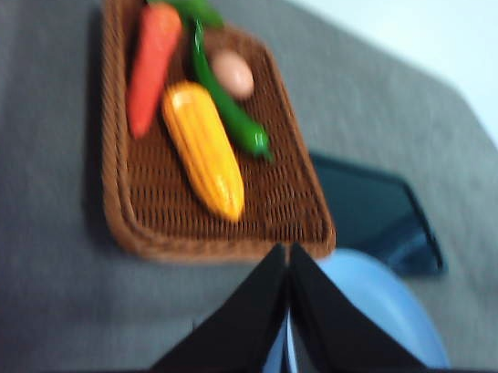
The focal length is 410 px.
If the camera rolled a full turn around its lens axis, which side of the image would the carrot be on, right or left?
left
Gripper's leading side when heading for the carrot, camera view: left or right?
left
When the basket at (136, 227) is dragged toward the photo's centre, which side of it leads, left or right?
right
